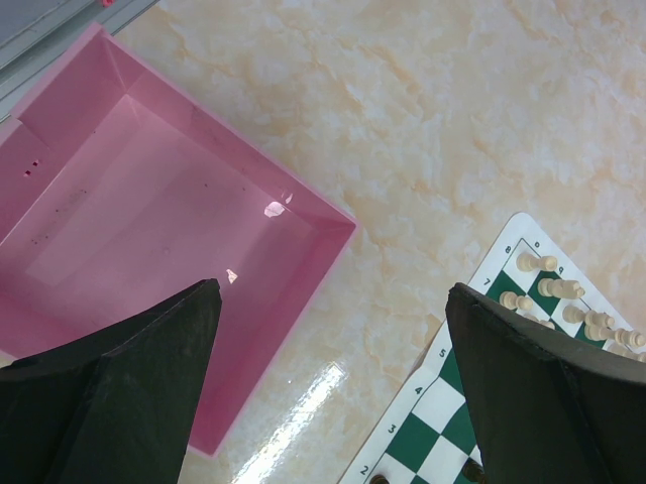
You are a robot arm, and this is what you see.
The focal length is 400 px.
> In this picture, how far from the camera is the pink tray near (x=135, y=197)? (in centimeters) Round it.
26 centimeters
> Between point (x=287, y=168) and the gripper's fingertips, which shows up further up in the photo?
Point (x=287, y=168)
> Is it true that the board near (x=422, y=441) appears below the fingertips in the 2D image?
Yes
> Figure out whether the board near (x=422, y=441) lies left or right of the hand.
Right
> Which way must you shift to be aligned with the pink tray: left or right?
Left
